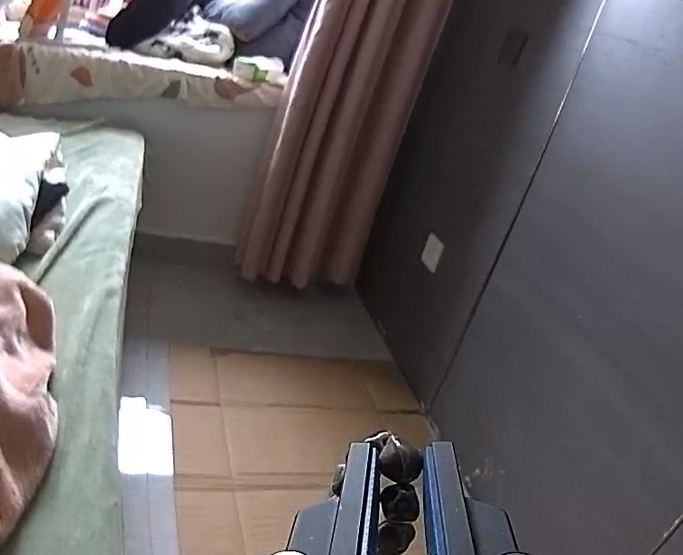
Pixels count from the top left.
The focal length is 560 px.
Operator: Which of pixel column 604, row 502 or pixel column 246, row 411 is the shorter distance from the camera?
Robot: pixel column 604, row 502
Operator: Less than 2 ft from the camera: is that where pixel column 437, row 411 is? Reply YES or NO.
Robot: NO
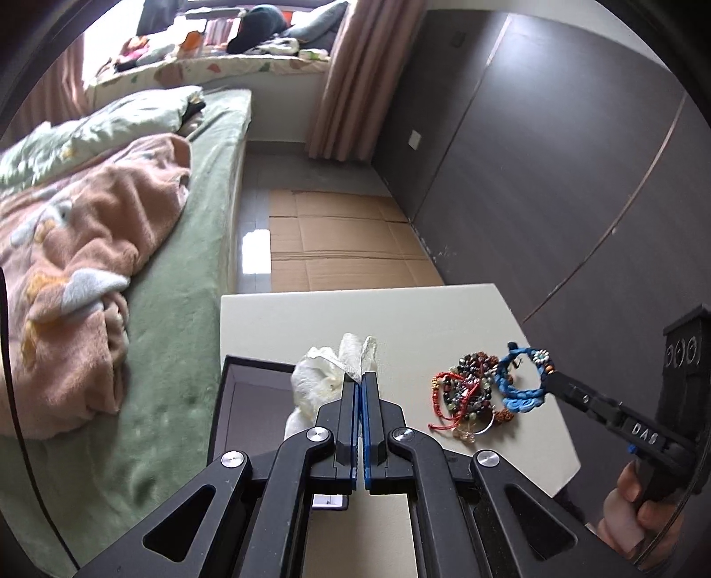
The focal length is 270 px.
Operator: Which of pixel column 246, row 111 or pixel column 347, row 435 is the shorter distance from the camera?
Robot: pixel column 347, row 435
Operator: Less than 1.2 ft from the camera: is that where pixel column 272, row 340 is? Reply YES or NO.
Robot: YES
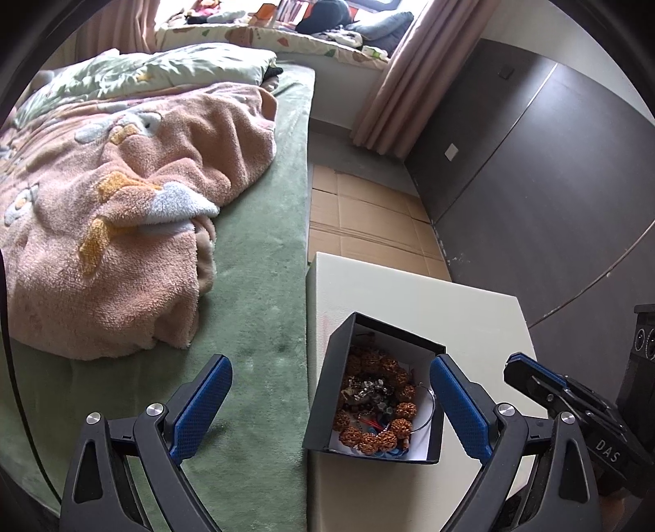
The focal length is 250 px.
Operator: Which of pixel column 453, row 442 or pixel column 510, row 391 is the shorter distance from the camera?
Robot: pixel column 453, row 442
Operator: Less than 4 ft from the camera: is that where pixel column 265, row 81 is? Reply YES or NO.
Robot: YES
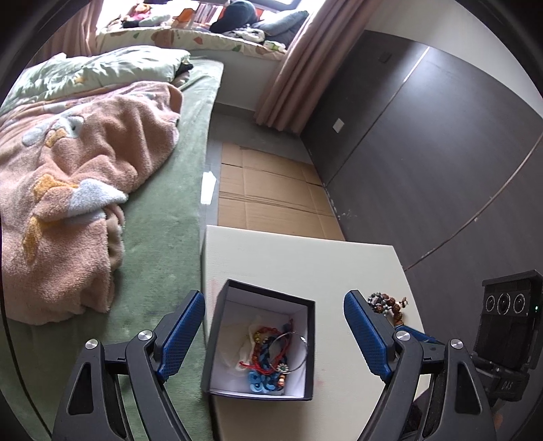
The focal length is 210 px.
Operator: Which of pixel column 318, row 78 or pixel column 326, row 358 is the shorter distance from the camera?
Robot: pixel column 326, row 358
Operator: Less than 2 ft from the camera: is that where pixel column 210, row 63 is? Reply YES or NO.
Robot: NO
